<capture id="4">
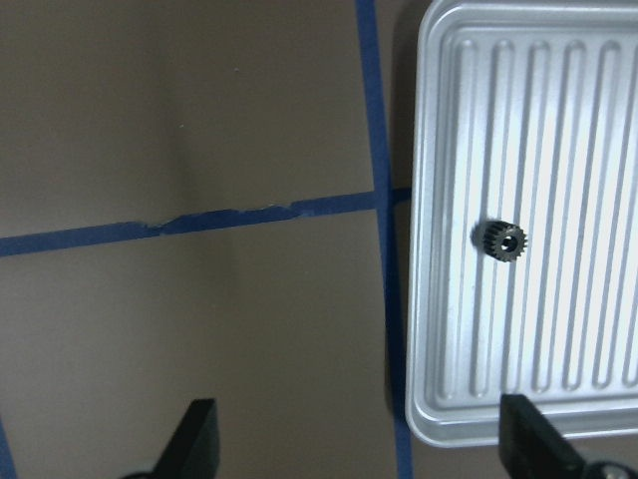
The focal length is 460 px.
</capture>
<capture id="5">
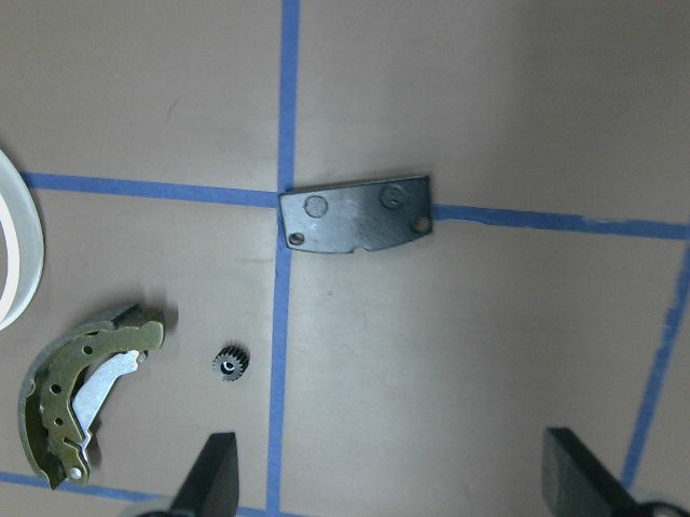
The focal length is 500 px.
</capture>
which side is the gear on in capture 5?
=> left
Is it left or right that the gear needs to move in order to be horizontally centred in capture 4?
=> left
